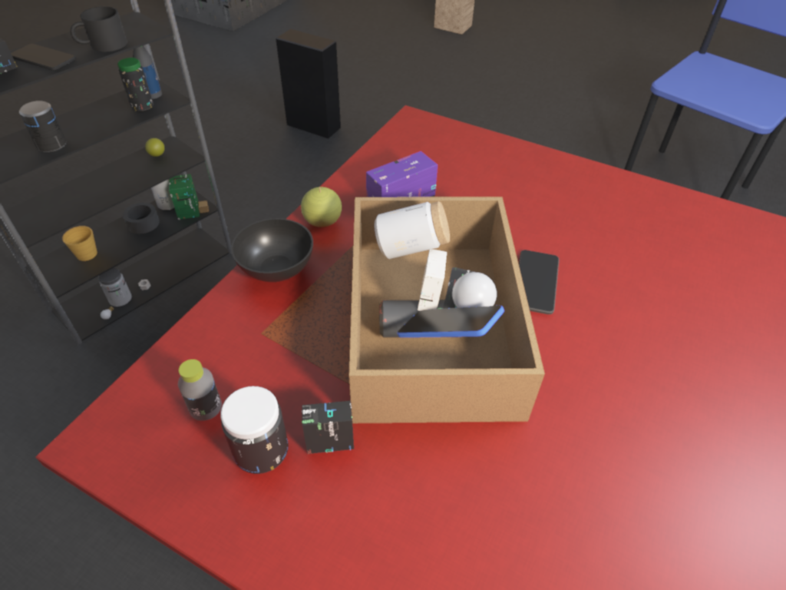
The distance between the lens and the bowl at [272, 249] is 43.6 in.
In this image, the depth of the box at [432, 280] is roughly 35.5 in.
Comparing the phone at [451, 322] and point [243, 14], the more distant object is point [243, 14].
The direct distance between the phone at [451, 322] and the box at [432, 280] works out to 3.4 in.
